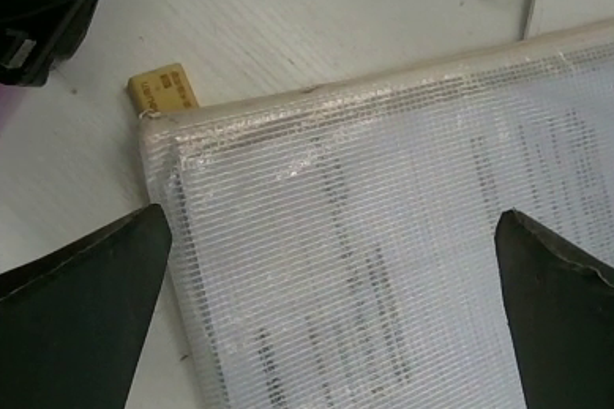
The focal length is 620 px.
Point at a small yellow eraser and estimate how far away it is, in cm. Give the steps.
Position in the image: (161, 90)
Edge pixels: (133, 101), (189, 83)
Span in pixels = sqrt((189 - 133)^2 + (101 - 83)^2) = 59 px
Physical span: about 2.3 cm
Depth = focal length * physical span / span in pixels = 620 * 2.3 / 59 = 24.2 cm
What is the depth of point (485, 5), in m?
0.331
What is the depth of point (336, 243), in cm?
27.3
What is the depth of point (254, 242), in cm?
25.6
